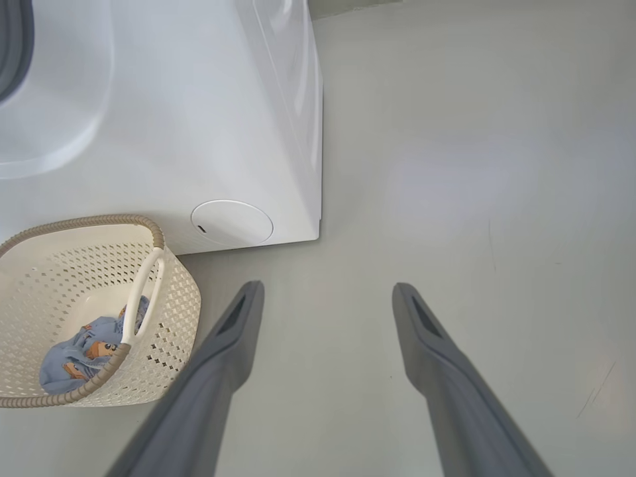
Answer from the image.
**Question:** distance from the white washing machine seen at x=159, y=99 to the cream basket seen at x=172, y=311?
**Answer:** 229 mm.

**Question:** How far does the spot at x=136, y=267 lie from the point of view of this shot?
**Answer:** 462 mm.

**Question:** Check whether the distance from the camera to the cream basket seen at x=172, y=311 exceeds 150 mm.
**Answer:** Yes.

